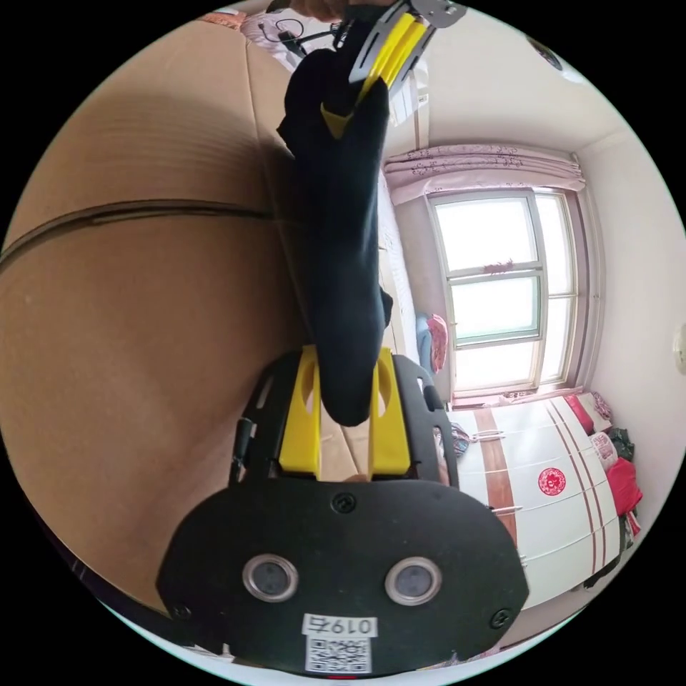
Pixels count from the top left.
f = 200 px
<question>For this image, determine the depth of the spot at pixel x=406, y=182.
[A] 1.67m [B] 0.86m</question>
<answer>[A] 1.67m</answer>
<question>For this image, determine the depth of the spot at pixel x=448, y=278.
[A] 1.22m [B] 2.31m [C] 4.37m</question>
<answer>[B] 2.31m</answer>
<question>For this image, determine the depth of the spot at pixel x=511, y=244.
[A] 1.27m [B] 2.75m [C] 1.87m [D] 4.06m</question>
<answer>[C] 1.87m</answer>
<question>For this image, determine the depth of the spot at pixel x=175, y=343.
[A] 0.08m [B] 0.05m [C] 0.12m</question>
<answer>[A] 0.08m</answer>
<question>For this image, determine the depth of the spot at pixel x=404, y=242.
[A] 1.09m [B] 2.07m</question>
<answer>[B] 2.07m</answer>
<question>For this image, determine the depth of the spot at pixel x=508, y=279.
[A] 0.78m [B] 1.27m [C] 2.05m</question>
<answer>[C] 2.05m</answer>
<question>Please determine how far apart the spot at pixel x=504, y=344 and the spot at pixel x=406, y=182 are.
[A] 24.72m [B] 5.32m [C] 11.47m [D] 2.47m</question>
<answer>[D] 2.47m</answer>
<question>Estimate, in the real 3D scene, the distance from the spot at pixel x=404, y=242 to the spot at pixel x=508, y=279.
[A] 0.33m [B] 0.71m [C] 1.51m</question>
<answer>[C] 1.51m</answer>
